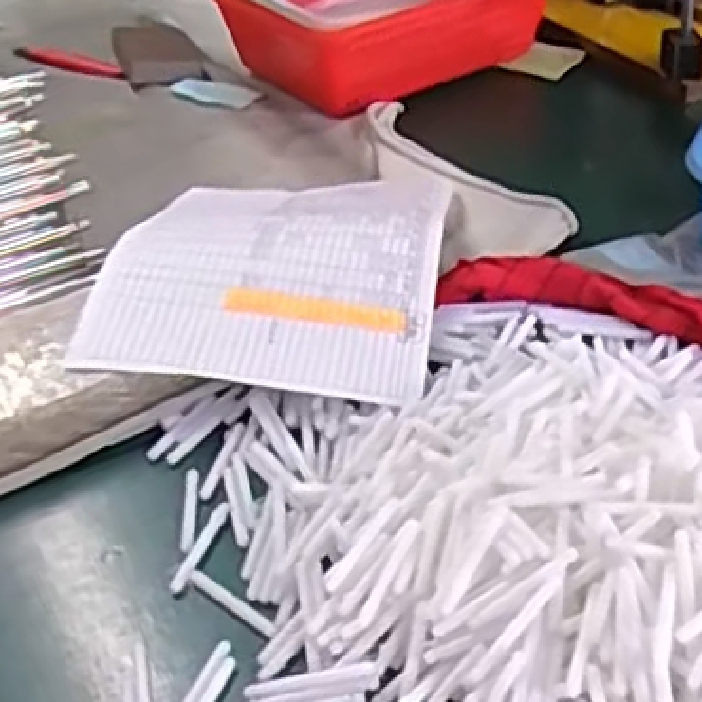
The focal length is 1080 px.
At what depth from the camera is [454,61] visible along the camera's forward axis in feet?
3.187

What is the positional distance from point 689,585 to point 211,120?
636mm

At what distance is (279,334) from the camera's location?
0.650 metres

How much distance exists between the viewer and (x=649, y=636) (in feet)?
1.480

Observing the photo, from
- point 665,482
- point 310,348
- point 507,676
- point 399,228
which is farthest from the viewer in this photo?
point 399,228

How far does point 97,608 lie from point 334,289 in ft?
0.784

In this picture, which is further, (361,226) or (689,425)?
(361,226)

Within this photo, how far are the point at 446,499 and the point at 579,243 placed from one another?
31.0cm

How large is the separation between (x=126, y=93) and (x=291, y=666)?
0.647 m

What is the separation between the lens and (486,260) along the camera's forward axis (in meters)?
0.707

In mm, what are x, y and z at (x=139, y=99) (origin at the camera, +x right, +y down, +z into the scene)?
(-190, -228, 987)

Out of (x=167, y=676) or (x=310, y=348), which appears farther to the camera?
(x=310, y=348)

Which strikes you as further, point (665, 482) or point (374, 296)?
point (374, 296)

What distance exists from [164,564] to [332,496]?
3.51 inches

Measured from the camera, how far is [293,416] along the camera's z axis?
24.51 inches

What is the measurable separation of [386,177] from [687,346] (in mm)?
304

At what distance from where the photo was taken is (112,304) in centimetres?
66.5

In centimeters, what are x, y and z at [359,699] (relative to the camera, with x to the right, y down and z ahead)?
(0.4, 15.1, 47.2)

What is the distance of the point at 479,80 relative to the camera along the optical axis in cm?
100.1

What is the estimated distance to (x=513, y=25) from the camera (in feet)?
3.214

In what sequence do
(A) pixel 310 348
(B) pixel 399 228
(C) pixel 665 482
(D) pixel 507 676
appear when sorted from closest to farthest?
(D) pixel 507 676, (C) pixel 665 482, (A) pixel 310 348, (B) pixel 399 228

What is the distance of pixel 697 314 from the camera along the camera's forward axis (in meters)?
0.647

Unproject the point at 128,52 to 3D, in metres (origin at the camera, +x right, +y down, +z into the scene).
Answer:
(-0.214, -0.289, 1.055)
